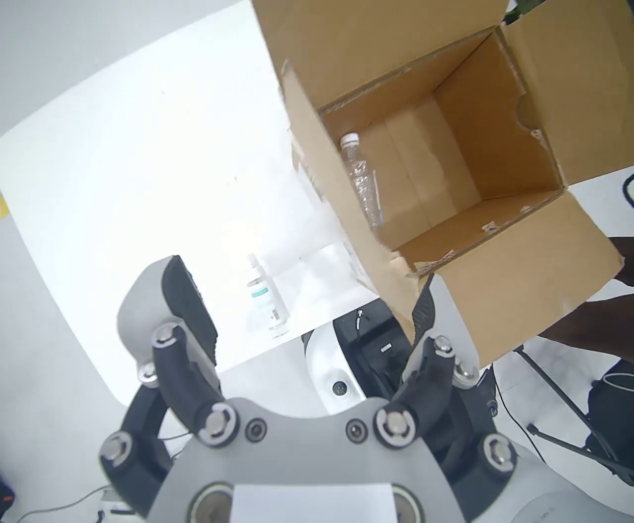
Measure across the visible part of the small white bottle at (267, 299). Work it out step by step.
Physical size ≈ 12.4 cm
Endpoints: (249, 262), (280, 325)
Size in pixels = √((280 - 249)² + (325 - 262)²) = 70 px
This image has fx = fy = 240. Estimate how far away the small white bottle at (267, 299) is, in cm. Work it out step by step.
Depth = focal length × physical size / size in pixels = 240 × 12.4 / 70 = 42.5 cm
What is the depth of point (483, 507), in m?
0.054
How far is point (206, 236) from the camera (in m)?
0.429
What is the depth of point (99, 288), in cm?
42.4
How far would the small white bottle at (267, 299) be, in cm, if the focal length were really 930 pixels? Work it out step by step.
Depth = focal length × physical size / size in pixels = 930 × 12.4 / 70 = 164.7 cm
